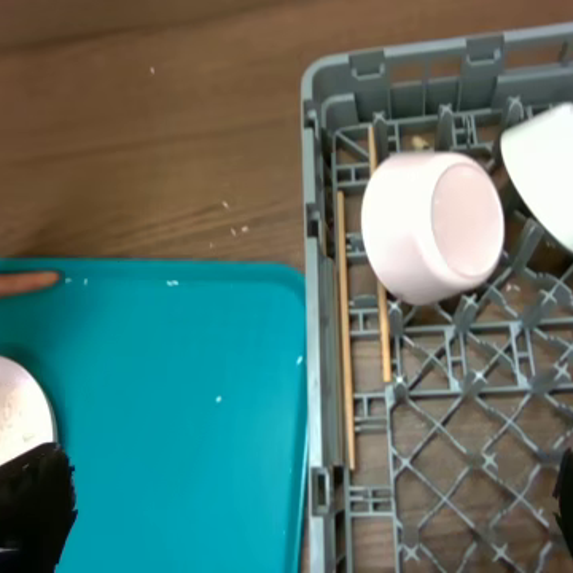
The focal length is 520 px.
Which of the two, the large teal tray at (166, 363) or the white cup at (432, 201), is closer to the fingers of the gripper?
The white cup

